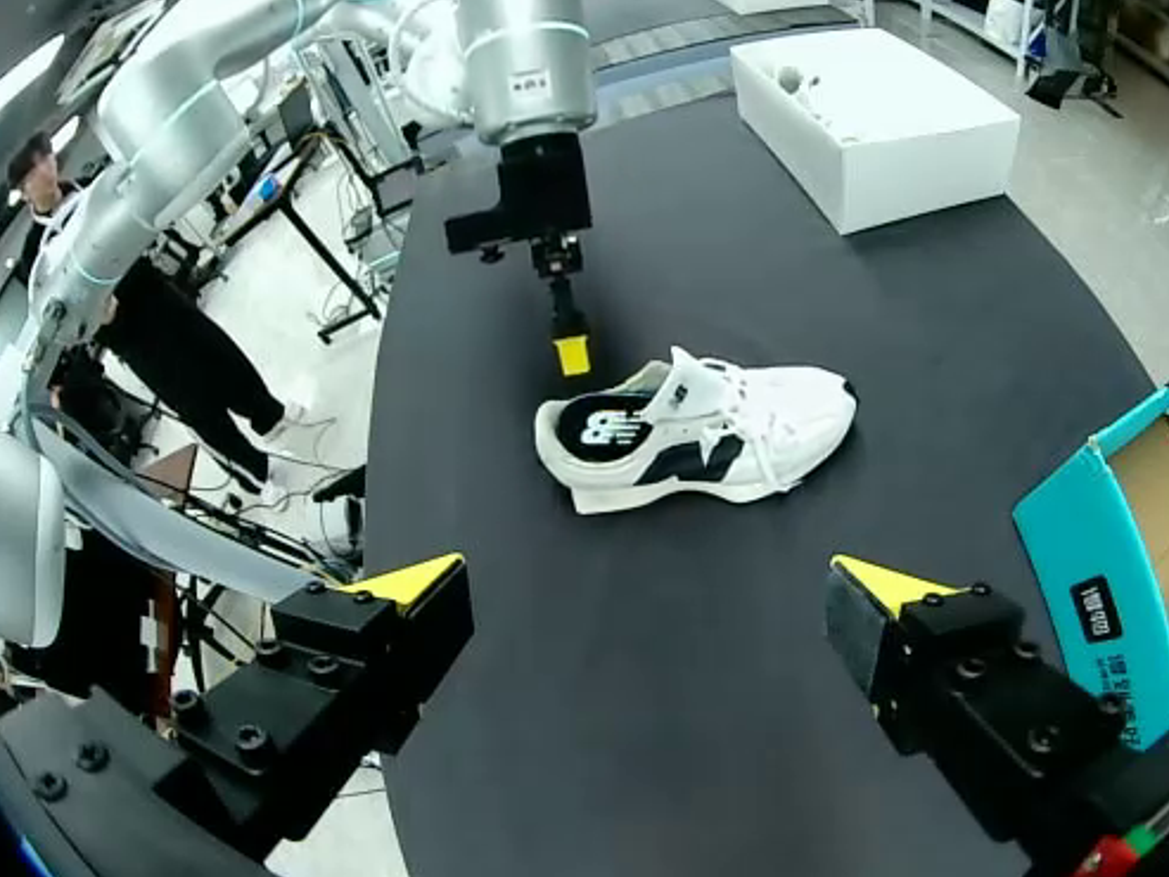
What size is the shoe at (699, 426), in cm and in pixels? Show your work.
Actual span ≈ 28.1 cm
Edge pixels: (536, 439), (855, 414)
Span in the image = √((855 - 536)² + (439 - 414)²) = 320 px
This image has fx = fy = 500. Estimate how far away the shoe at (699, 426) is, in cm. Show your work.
Distance from the camera = focal length · actual span / span in the image = 500 · 28.1 / 320 = 43.9 cm
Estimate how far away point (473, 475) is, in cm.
52.8
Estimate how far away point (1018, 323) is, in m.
0.469
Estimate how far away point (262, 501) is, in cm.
161.9
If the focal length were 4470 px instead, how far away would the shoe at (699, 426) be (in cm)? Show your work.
Distance from the camera = focal length · actual span / span in the image = 4470 · 28.1 / 320 = 392.5 cm
